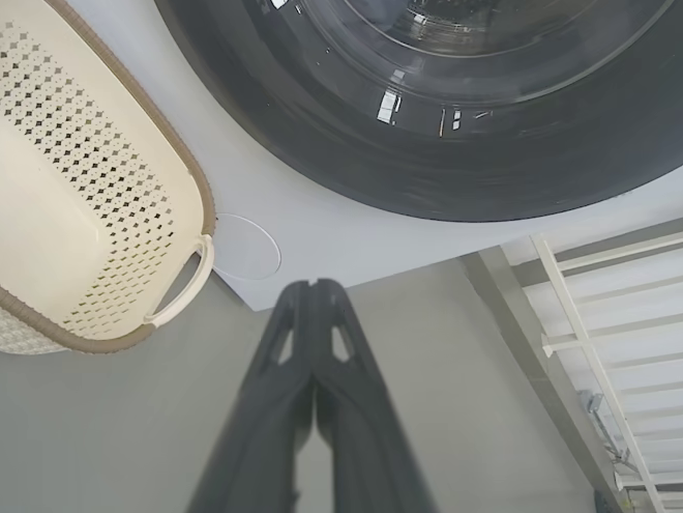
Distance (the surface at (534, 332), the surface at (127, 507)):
1573 millimeters
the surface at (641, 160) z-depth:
362 millimeters
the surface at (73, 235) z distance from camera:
496 millimeters
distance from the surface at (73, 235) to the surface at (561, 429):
1935 millimeters
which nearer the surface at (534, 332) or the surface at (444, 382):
The surface at (444, 382)
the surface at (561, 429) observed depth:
1956 millimeters
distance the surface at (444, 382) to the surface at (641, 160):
894 millimeters
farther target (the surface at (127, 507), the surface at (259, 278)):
The surface at (259, 278)
